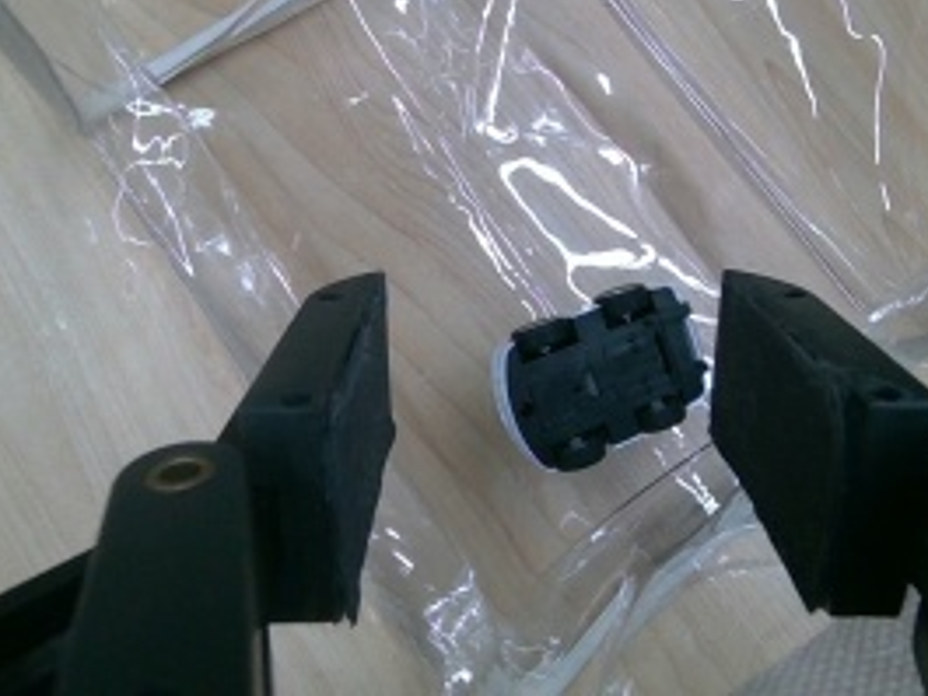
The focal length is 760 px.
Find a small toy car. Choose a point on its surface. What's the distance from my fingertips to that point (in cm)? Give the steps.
Where the fingertips would meet: pixel (549, 320), depth ≈ 11.2 cm
Small toy car: pixel (607, 379), depth ≈ 21.6 cm
Forward = object depth − fingertip depth = 21.6 − 11.2 = 10.4 cm
Right of the fingertips ≈ 2.5 cm
Down from the fingertips ≈ 2.3 cm
Distance = √(forward² + right² + down²) = √(10.4² + 2.5² + 2.3²) = 10.9 cm
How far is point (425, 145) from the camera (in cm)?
27.2
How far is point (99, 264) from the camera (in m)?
0.249
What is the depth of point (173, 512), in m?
0.062
